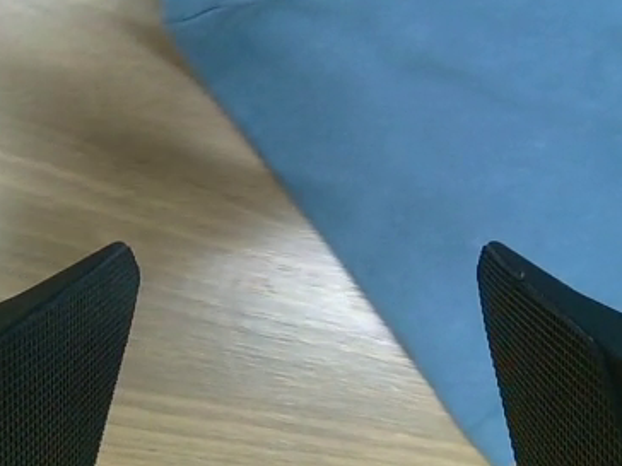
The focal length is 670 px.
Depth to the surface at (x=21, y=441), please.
0.101 m

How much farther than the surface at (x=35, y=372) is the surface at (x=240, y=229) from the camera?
0.078 m

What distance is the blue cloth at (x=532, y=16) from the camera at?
0.187 m

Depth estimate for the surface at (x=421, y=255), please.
0.201 m

